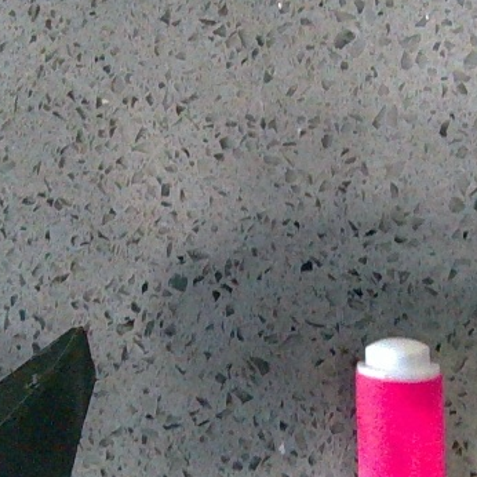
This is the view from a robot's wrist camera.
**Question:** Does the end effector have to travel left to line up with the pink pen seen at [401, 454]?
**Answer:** no

